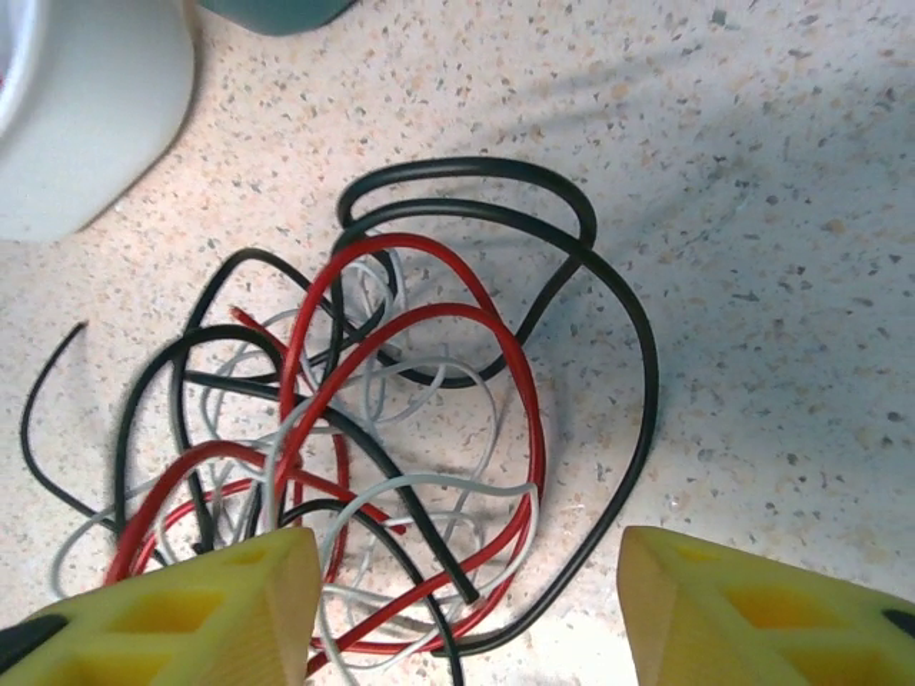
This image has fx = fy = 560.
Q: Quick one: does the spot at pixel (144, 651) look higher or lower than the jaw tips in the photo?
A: Lower.
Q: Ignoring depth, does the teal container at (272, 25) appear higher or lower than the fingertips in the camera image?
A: Higher.
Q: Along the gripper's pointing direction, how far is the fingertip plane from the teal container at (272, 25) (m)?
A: 0.146 m.
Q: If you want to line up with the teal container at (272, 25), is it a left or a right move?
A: Left.
